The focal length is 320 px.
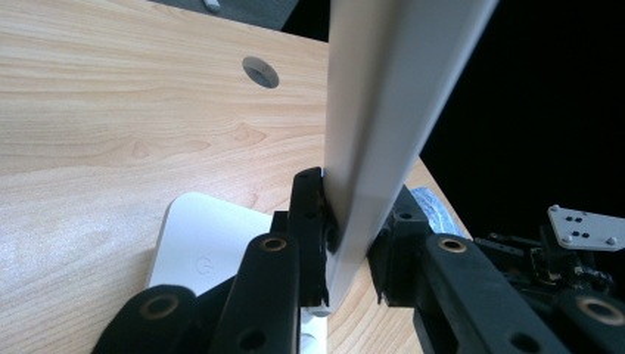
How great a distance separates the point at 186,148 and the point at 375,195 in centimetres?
23.2

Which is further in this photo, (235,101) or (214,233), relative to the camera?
(235,101)

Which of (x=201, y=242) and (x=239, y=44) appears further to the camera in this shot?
(x=239, y=44)

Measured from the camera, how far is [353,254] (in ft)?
0.298

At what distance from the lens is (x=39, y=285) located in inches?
6.59

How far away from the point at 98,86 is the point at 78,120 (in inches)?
1.49

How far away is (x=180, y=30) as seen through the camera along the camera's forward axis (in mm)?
338

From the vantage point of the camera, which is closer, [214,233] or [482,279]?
[482,279]

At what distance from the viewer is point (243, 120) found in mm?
326

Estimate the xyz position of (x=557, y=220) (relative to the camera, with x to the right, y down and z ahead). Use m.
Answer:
(0.223, 0.039, 0.288)

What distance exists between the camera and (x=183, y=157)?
0.261 metres

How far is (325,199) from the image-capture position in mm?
95

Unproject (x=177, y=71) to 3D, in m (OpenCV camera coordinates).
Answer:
(-0.129, -0.101, 0.304)

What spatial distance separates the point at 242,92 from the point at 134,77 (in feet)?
0.352

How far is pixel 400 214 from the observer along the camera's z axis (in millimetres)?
82

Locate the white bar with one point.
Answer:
[382, 111]

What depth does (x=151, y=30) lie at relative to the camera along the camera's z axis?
0.312m

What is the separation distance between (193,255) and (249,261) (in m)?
0.132
